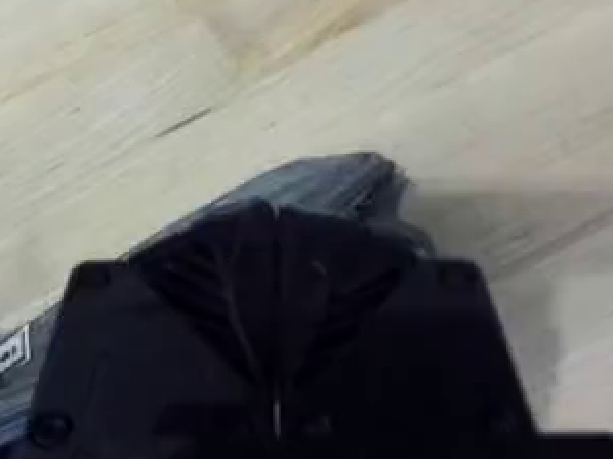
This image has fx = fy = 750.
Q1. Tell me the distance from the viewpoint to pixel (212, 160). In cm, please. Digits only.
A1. 36.2

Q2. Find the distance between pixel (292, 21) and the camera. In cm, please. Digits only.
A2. 36.3

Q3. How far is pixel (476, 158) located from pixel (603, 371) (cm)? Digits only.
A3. 10.5

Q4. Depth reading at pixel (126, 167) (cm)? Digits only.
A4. 36.8

